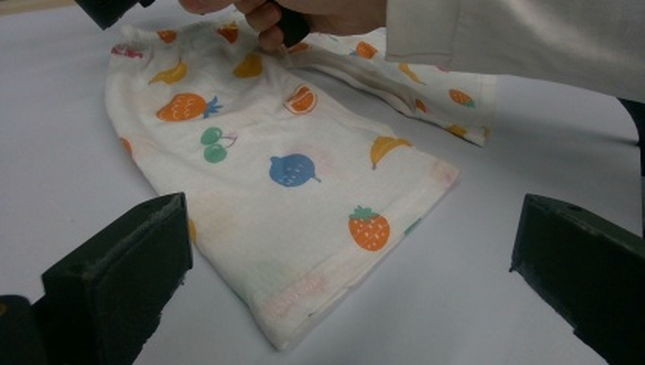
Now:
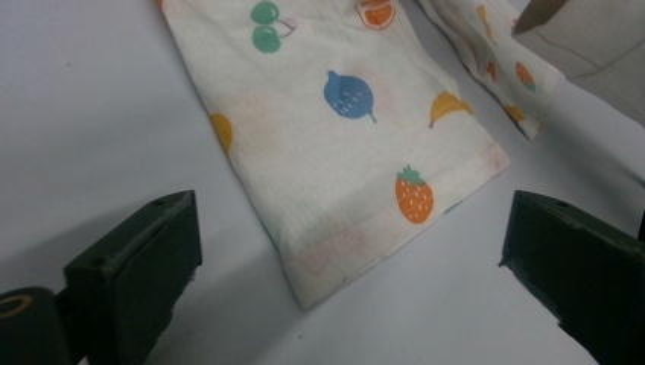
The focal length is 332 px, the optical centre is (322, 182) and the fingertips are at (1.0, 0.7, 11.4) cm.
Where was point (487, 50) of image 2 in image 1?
[411, 92]
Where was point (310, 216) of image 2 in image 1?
[271, 272]
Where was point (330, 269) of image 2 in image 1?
[295, 310]
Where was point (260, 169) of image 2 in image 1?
[223, 247]
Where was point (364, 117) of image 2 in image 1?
[308, 181]
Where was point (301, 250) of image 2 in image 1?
[266, 300]
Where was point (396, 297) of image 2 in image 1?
[372, 320]
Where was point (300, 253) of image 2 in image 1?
[264, 303]
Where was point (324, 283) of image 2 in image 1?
[290, 322]
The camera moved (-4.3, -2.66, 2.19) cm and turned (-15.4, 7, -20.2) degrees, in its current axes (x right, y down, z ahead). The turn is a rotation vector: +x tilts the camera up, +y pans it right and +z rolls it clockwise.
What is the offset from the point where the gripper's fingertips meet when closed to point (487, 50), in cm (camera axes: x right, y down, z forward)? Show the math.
In image 1: (411, 92)
Lens distortion: small
Corrected for the turn = (411, 92) rotated by (15.4, -7, 20.2) degrees = (419, 27)
Shift in x = 419 − 487 = -68 px
Pixels from centre = 419 − 322 = 97 px
Depth = (focal length × move right − pixels from centre × move ahead) / shift = (332 × (-4.3) − 97 × 2.19) / (-68) = (-1427.6 − 212.43) / (-68) = -1640.03 / (-68) = 24.1 cm
Right of the camera ≈ 12.1 cm
Down from the camera ≈ -9.7 cm
From the fingertips = (right, down, depth) − fingertips = (12.1, -9.7, 24.1) − (1.0, 0.7, 11.4) = (11.1, -10.4, 12.7) cm
Between the fingers? no
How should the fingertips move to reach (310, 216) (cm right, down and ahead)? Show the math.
In image 1: (271, 272)
Lens distortion: small
Corrected for the turn = (271, 272) rotated by (15.4, -7, 20.2) degrees = (218, 154)
Shift in x = 218 − 310 = -92 px
Pixels from centre = 218 − 322 = -104 px
Depth = (focal length × move right − pixels from centre × move ahead) / shift = (332 × (-4.3) − (-104) × 2.19) / (-92) = (-1427.6 − (-227.76)) / (-92) = -1199.84 / (-92) = 13.0 cm
Right of the camera = (x − centre x) × depth / focal length = (310 − 322) × 13.0 / 332 = -0.5 cm
Down from the camera = (y − centre y) × depth / focal length = (216 − 182) × 13.0 / 332 = 1.3 cm
From the fingertips = (right, down, depth) − fingertips = (-0.5, 1.3, 13.0) − (1.0, 0.7, 11.4) = (-1.5, 0.6, 1.6) cm
Between the fingers? maybe
